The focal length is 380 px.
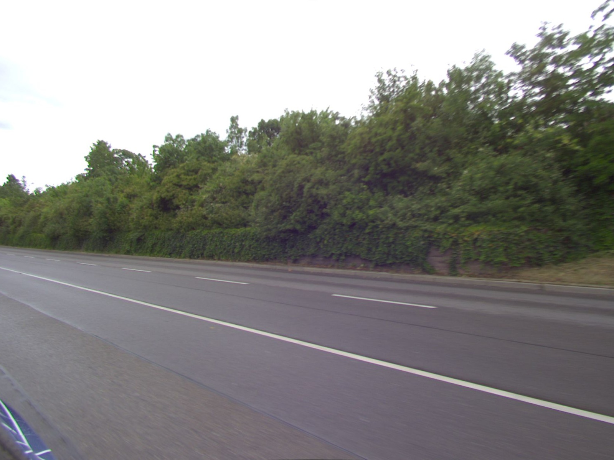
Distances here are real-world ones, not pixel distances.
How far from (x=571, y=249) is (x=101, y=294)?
1250 cm

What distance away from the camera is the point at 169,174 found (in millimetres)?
26878

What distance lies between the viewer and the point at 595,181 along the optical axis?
10.5 metres

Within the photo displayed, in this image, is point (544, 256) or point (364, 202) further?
point (364, 202)

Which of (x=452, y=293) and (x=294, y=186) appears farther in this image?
(x=294, y=186)

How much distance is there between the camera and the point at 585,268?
31.9 ft

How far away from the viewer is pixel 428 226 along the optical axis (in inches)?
458

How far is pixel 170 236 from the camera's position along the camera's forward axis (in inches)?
875

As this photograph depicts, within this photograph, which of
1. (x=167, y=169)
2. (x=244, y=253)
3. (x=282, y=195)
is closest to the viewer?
(x=282, y=195)

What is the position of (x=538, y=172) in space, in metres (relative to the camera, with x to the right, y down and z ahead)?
(6.81, -1.64, 11.10)

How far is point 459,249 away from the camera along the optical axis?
1092 centimetres

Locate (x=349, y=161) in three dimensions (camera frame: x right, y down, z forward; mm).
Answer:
(1792, -2788, 16002)

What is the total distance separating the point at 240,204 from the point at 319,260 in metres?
6.39

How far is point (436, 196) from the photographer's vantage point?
12.3 m

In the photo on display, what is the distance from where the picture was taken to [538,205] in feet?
34.6

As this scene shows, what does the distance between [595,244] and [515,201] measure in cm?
241

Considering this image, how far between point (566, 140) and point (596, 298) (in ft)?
19.0

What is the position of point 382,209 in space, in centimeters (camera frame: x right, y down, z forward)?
(263, -71, 1326)

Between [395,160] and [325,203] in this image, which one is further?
[325,203]

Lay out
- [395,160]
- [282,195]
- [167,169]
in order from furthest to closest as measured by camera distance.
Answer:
[167,169] → [282,195] → [395,160]

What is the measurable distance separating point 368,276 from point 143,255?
55.3 ft

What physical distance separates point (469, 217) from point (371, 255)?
331 cm

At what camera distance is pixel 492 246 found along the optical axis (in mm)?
10297
